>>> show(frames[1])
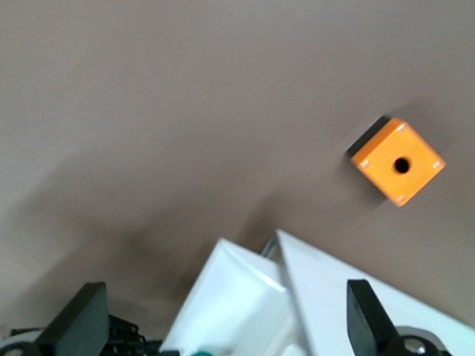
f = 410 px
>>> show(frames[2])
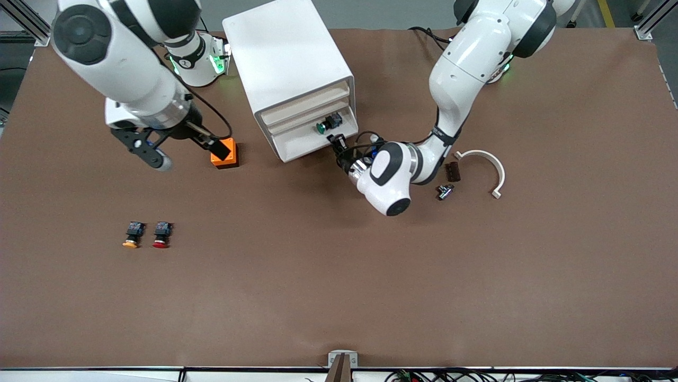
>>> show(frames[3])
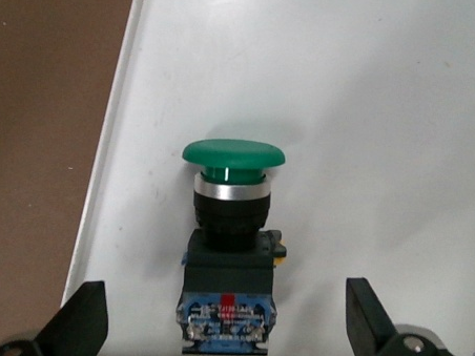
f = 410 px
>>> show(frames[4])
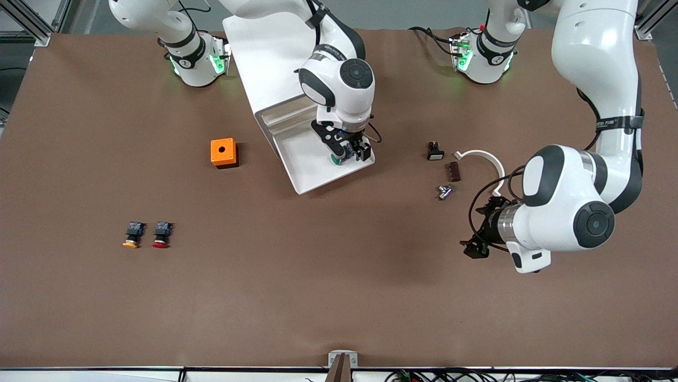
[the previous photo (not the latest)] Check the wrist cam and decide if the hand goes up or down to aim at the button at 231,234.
Up
